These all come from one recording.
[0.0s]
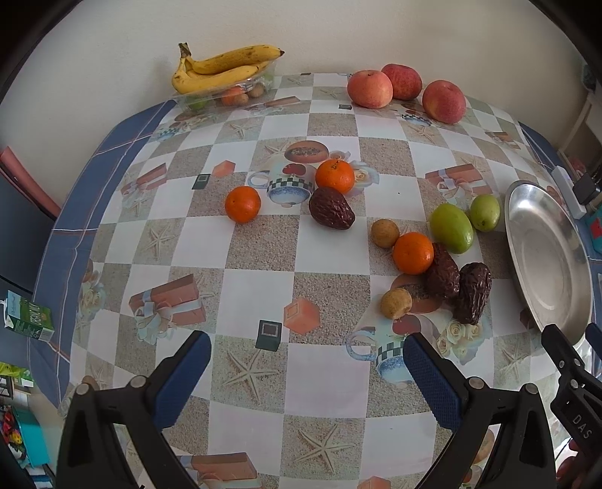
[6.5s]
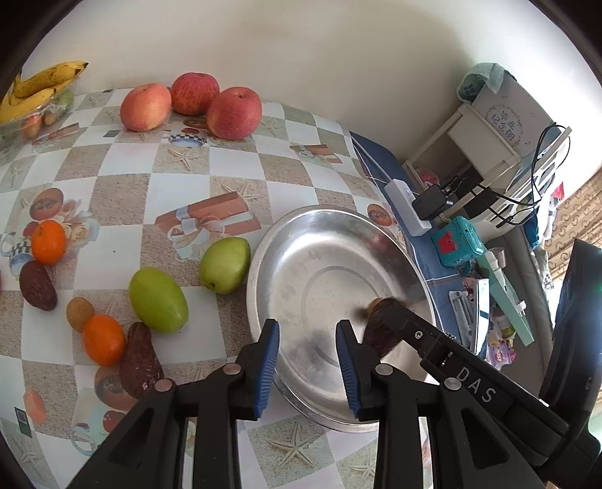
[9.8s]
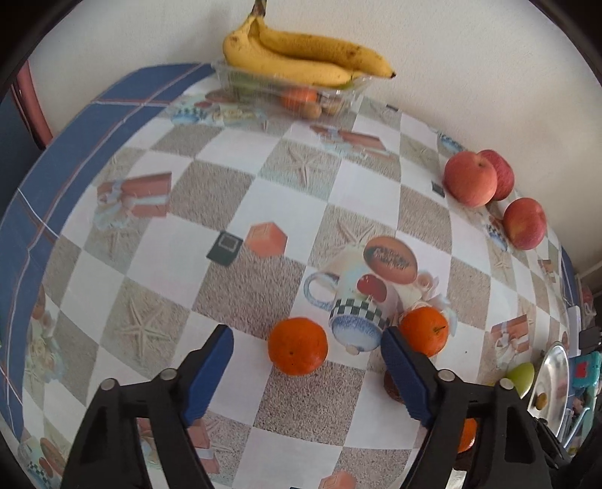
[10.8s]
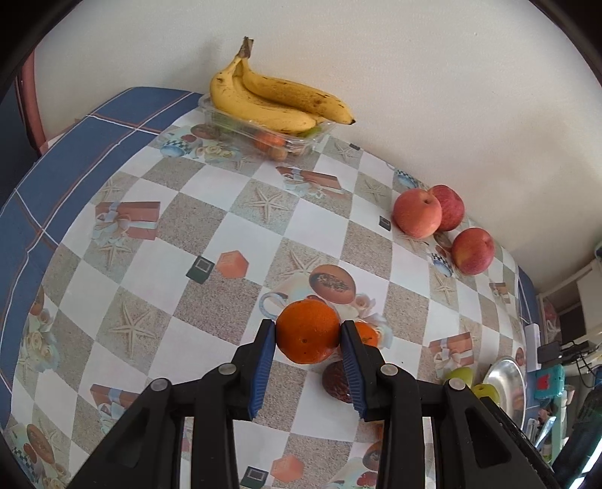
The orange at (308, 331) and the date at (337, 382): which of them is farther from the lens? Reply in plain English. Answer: The date lies farther out.
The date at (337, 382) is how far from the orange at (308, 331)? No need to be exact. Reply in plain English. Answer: They're about 9 cm apart.
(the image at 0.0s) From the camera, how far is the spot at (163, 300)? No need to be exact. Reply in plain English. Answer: Maybe 20 cm.
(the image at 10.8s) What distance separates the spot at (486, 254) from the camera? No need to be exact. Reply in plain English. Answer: About 28 cm.
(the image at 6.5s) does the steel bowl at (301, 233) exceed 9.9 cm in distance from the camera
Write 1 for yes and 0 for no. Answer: 1
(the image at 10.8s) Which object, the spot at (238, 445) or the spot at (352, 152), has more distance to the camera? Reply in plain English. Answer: the spot at (352, 152)
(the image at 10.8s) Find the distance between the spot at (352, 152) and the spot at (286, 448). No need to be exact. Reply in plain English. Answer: roughly 42 cm
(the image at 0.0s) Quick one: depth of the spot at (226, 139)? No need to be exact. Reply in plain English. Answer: 28 cm or so.
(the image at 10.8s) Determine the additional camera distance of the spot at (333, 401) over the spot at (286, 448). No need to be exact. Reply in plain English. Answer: 3 cm behind.
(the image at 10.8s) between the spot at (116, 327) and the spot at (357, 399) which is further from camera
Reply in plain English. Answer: I'd go with the spot at (116, 327).
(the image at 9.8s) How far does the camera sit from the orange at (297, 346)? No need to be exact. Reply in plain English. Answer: It's 12 cm away.
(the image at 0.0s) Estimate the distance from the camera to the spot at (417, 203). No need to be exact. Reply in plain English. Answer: I'd say 22 cm.
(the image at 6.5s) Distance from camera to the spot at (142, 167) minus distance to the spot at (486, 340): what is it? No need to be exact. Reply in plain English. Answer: Roughly -14 cm.
